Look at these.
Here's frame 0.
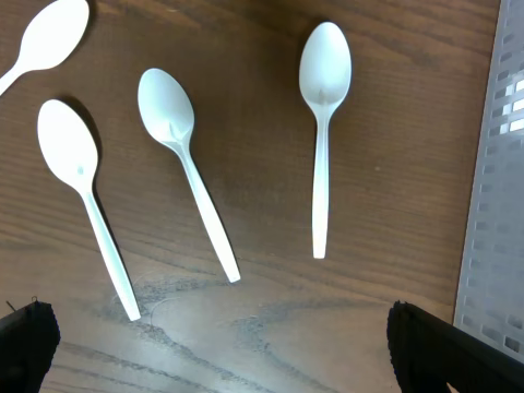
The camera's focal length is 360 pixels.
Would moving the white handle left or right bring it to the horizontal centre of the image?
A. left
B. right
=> B
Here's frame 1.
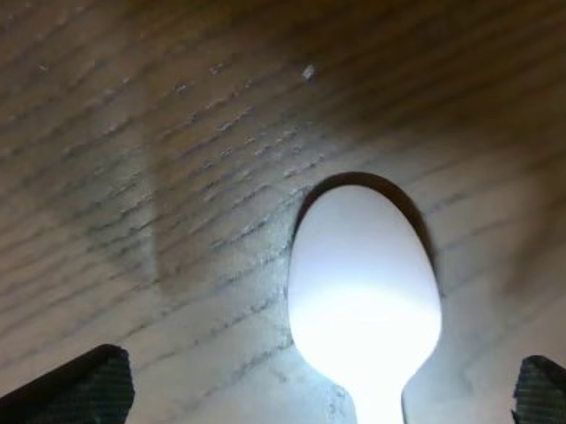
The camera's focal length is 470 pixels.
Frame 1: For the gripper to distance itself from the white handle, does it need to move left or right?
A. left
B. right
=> A
